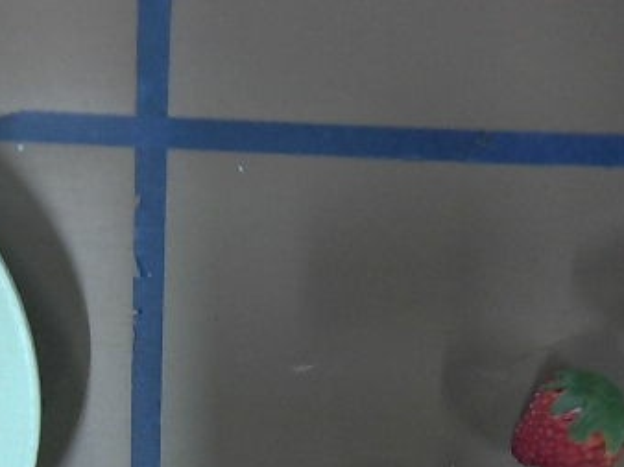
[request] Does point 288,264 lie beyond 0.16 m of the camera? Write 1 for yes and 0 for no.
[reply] 1
